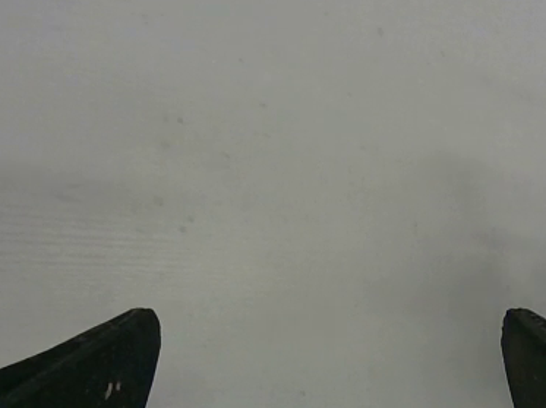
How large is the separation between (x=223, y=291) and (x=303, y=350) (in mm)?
58

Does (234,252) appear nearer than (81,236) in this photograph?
No

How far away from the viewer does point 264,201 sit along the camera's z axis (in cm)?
32.9

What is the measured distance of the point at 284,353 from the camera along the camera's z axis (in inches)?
12.41

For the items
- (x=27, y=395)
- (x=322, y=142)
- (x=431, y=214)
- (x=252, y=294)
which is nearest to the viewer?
(x=27, y=395)

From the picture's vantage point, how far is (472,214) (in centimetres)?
40.6

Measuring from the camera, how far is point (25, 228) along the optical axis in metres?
0.270

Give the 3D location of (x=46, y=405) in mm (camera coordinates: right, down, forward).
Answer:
(-38, 35, 100)

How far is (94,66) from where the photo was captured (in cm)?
30.1

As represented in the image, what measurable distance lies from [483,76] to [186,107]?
24.8 centimetres

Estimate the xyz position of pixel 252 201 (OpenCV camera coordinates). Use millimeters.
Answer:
(-11, -1, 326)

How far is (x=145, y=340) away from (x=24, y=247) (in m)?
0.146

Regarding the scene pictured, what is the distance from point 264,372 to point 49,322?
110 mm

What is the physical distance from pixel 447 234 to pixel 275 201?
0.443 feet

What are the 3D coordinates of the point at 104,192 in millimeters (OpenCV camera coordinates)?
(-80, -5, 289)

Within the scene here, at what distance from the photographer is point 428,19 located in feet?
1.386

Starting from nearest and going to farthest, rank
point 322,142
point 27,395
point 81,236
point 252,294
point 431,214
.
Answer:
point 27,395 → point 81,236 → point 252,294 → point 322,142 → point 431,214

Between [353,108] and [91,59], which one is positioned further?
[353,108]

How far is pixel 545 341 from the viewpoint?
4.28 inches

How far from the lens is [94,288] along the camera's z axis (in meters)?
0.278

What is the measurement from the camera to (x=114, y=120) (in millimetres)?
299

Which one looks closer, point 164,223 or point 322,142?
point 164,223

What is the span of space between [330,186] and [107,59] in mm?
139
